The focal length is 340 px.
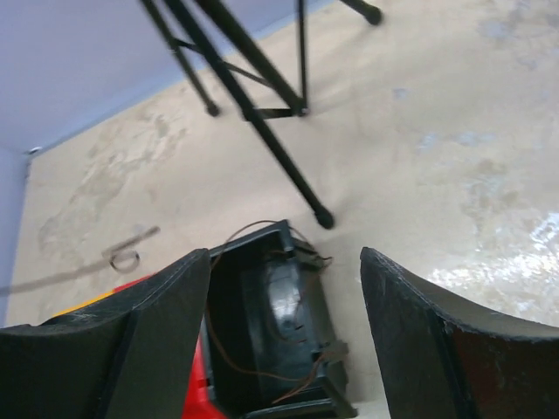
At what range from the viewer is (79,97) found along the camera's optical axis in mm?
641

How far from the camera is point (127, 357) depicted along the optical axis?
7.4 cm

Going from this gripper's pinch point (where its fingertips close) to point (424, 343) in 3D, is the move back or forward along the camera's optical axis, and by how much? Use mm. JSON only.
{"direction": "back", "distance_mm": 69}

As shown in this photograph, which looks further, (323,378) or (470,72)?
(470,72)

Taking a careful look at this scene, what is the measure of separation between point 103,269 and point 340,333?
1.317 ft

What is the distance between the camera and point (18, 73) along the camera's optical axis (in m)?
0.579

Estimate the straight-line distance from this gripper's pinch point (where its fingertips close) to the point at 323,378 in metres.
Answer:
0.168

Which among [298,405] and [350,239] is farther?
[350,239]

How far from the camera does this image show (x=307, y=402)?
0.307m

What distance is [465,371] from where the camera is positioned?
0.063 metres

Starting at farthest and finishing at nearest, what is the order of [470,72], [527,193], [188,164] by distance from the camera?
[188,164] → [470,72] → [527,193]

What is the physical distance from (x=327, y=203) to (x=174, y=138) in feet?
0.962

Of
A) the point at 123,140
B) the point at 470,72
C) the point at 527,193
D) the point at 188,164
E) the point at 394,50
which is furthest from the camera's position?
the point at 123,140

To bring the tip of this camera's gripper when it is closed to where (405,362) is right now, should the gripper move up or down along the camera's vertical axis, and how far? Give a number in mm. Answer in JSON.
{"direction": "down", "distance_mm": 23}

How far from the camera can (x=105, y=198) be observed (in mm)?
591

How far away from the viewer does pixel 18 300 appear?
636 mm

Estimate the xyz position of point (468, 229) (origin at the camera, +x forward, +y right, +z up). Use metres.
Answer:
(0.320, 0.171, -0.013)

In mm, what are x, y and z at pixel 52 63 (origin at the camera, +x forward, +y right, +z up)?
(565, -389, 253)

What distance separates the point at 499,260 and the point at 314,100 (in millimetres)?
278

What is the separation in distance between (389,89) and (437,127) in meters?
0.075

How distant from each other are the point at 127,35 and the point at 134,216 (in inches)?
11.12

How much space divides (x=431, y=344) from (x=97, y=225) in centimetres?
61.7

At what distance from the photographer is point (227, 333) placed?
1.201ft

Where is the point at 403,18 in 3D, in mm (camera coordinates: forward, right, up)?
(408, 141, 236)

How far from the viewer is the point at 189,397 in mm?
321

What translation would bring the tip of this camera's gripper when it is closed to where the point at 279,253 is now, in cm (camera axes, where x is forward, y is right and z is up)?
(22.9, -0.7, -2.5)

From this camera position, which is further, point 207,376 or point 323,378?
point 207,376
